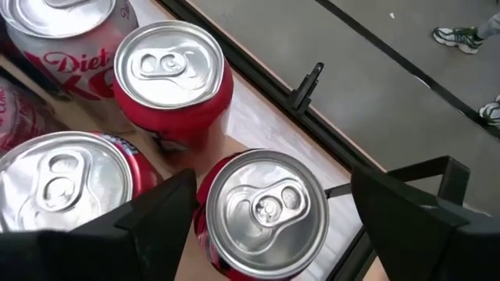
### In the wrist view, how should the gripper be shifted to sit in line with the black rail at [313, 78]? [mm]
Move 70 millimeters to the right and 17 millimeters up.

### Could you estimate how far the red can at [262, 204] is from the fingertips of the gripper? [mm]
My estimate: 11 millimeters.

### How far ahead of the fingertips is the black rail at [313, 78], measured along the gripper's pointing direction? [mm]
Something like 220 millimeters.

